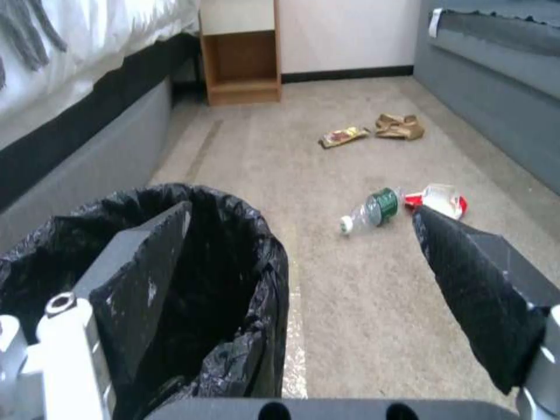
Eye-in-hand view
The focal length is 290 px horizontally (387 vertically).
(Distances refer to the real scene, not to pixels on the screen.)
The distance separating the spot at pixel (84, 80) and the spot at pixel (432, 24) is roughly 1.427 meters.
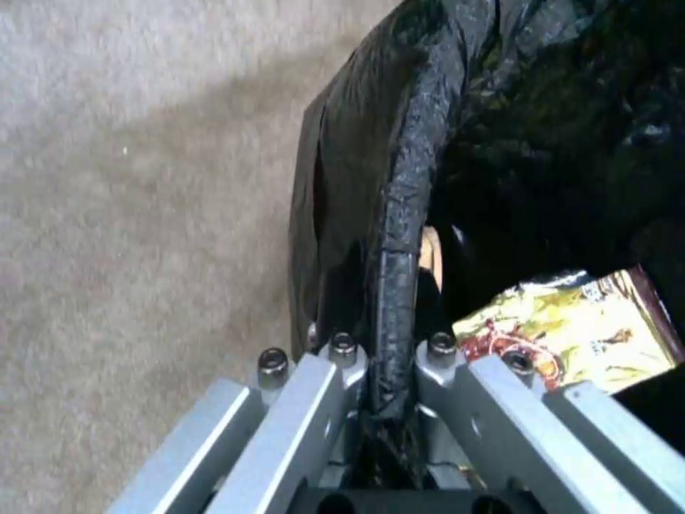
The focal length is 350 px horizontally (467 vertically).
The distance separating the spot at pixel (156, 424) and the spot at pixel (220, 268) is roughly 0.112 meters.
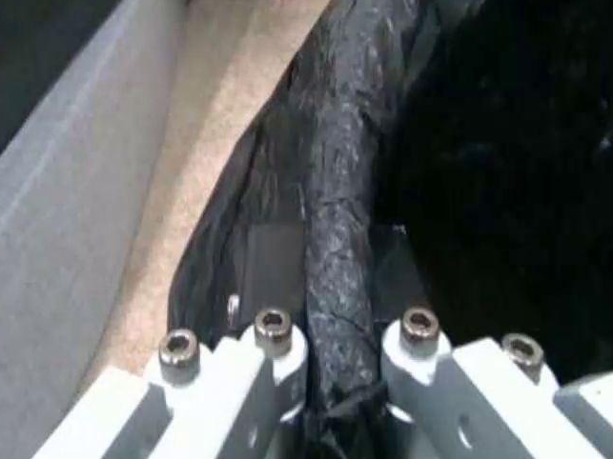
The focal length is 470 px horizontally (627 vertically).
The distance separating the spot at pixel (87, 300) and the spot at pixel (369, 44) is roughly 0.435 meters.
